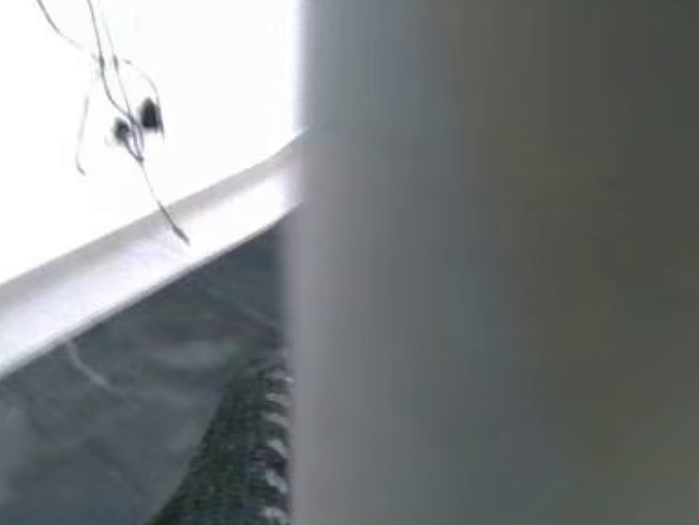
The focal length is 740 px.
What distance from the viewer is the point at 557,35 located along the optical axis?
0.045 m

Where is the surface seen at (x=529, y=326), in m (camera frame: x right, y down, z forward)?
(0.011, 0.004, 0.047)

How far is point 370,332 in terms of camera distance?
5.1 centimetres

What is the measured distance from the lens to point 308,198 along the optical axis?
52 mm

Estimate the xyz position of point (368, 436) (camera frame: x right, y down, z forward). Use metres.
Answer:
(0.001, 0.013, 0.055)

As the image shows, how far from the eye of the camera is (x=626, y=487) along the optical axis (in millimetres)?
50

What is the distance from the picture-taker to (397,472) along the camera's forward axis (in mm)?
55

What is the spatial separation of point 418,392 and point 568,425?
10 millimetres

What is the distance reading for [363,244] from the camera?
0.049m

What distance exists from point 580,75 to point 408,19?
0.011m

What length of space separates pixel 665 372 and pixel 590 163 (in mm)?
14

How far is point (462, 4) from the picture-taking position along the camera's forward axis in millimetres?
46

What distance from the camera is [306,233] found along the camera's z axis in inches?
2.06

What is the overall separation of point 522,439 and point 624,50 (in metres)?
0.026

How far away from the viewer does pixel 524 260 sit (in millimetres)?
46

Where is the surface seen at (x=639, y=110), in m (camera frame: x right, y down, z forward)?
(0.017, -0.009, 0.045)
